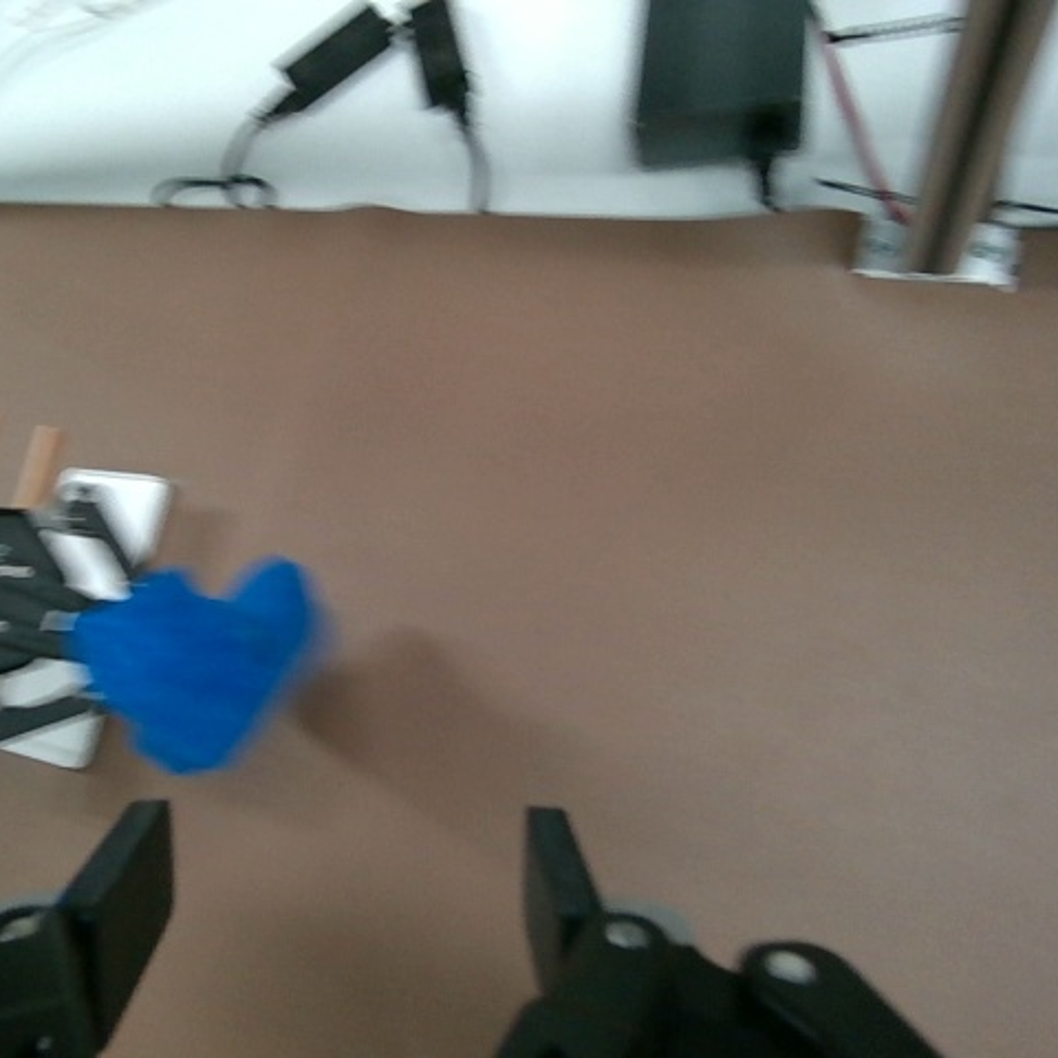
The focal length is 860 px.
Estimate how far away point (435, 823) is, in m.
0.552
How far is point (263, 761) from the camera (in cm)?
61.1
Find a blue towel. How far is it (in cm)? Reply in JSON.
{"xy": [195, 666], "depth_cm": 34.3}
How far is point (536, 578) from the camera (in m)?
0.583
